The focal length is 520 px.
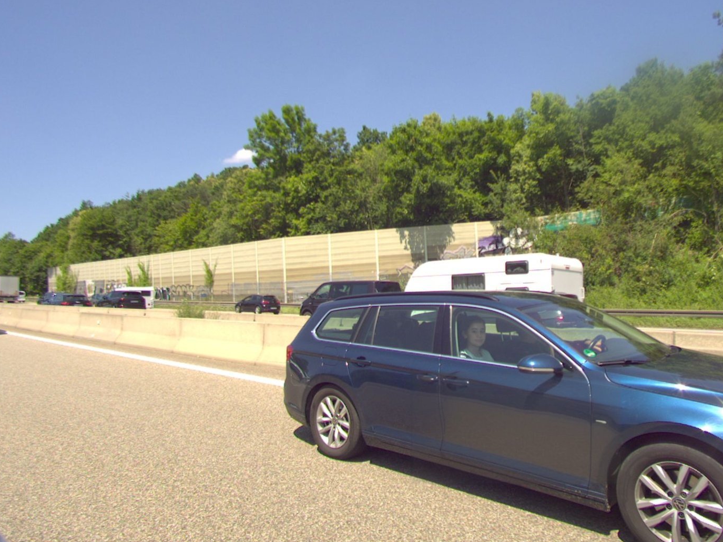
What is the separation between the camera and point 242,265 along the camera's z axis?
49216 millimetres

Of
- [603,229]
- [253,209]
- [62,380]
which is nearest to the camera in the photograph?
[62,380]

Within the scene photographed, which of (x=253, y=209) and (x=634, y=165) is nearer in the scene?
(x=634, y=165)

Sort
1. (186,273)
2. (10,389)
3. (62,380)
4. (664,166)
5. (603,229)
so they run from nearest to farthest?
(10,389) < (62,380) < (603,229) < (664,166) < (186,273)

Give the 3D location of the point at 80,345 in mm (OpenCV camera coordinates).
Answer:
(-7952, 2075, 15667)

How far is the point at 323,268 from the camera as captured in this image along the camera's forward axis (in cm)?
4373

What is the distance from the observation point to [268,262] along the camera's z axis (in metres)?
46.3

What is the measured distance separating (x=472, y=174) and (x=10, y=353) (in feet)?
118

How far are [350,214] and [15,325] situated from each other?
30001 mm

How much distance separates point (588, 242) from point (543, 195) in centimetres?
1266

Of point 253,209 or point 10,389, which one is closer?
point 10,389

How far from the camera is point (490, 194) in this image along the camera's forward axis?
39.1m

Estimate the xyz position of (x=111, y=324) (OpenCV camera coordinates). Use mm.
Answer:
(-7294, 1539, 16059)

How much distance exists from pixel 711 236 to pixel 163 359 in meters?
30.5

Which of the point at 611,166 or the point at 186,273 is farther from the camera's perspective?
the point at 186,273

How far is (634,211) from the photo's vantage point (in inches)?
1228

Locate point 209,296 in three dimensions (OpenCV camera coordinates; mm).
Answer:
(-14988, 2489, 53491)

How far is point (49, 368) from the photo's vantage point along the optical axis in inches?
424

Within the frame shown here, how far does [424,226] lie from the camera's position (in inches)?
1668

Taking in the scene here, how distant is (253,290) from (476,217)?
20766mm

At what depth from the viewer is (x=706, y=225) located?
95.7 feet

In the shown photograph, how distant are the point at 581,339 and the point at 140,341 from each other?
1263cm

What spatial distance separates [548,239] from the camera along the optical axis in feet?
109
